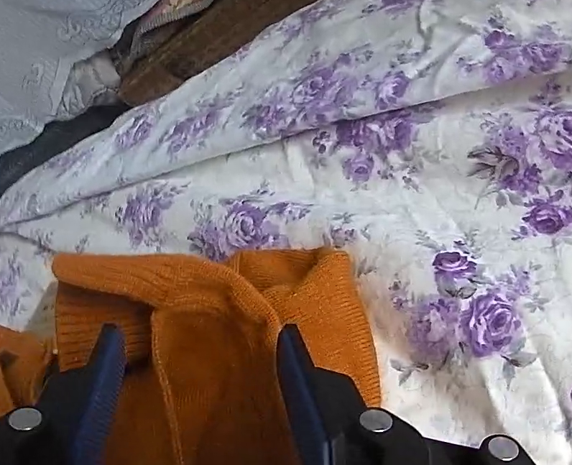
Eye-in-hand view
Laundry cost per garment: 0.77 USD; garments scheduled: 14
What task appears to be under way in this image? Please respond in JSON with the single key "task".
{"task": "handling or folding a garment on a bed"}

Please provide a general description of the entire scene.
An orange knitted garment lies partly folded on a white sheet printed with purple roses and grey leaves. The dark fingers of a gripper extend over the garment from the bottom edge of the image. In the upper left corner, a pale patterned cloth and a brown, wood-like surface can be seen beyond the sheet.

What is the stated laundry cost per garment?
0.77 USD per garment

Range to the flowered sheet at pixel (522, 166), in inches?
The picture puts the flowered sheet at pixel (522, 166) at a depth of 6.0in.

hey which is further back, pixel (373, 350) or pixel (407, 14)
Between pixel (373, 350) and pixel (407, 14), the greater distance from the camera belongs to pixel (407, 14).

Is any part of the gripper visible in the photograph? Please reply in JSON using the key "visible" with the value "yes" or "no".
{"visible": "yes"}

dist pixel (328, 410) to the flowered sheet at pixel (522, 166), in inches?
The Euclidean distance from pixel (328, 410) to the flowered sheet at pixel (522, 166) measures 4.9in.

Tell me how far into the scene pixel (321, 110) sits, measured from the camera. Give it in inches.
Relative to the camera, pixel (321, 110) sits at a depth of 8.2in.

